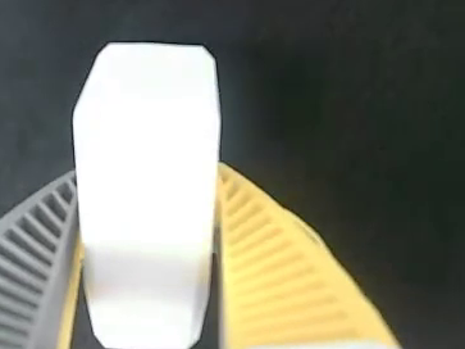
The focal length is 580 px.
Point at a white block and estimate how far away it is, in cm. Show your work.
Pixel: (145, 117)
Endpoints: (78, 197), (214, 197)
Size in pixels = 214 - 78 = 136 px
Actual size ≈ 2.3 cm
Depth = focal length × actual size / size in pixels = 580 × 2.3 / 136 = 9.8 cm
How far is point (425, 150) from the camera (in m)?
0.12
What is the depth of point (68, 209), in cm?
10.9
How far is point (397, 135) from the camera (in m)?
0.12
